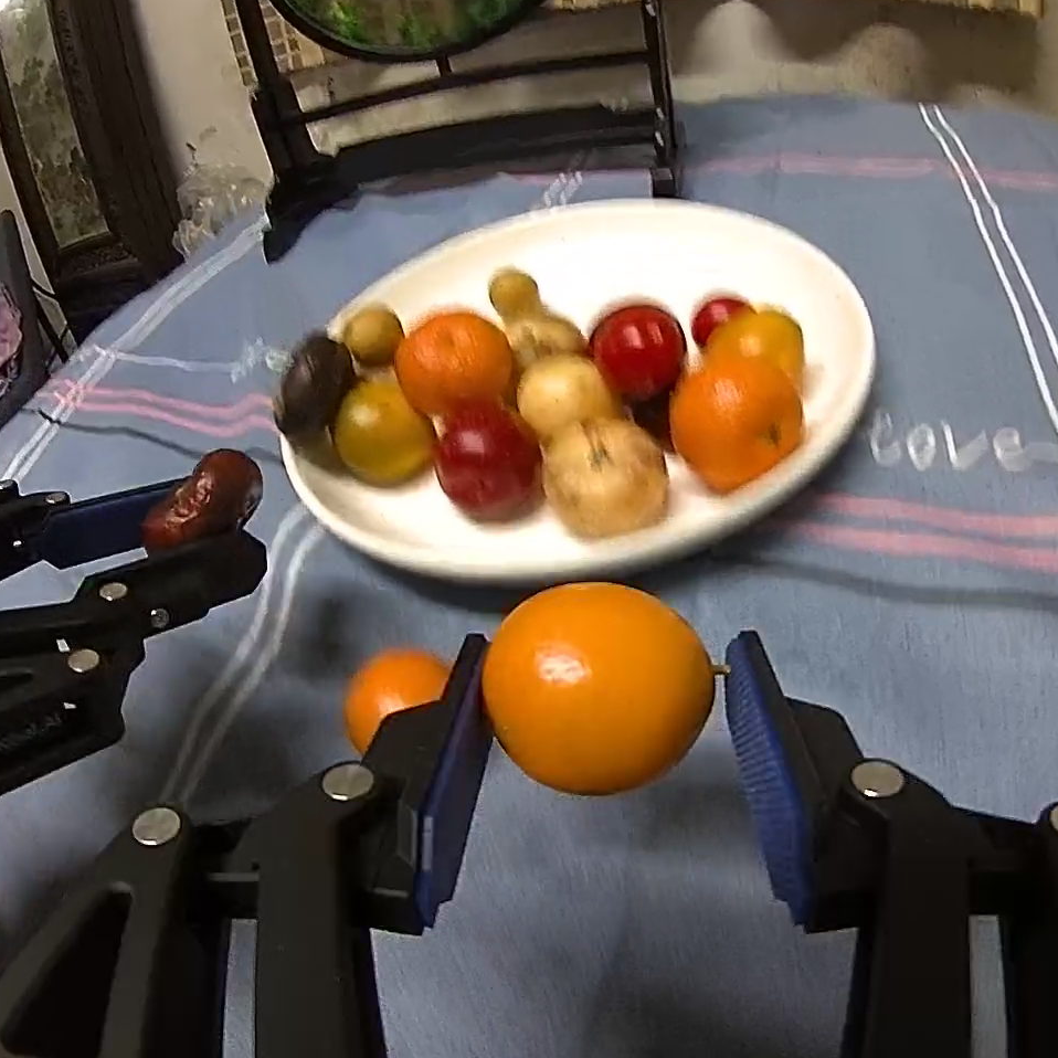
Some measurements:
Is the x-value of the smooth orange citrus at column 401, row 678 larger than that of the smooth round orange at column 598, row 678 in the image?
no
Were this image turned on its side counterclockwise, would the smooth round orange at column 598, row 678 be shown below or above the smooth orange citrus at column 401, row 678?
above
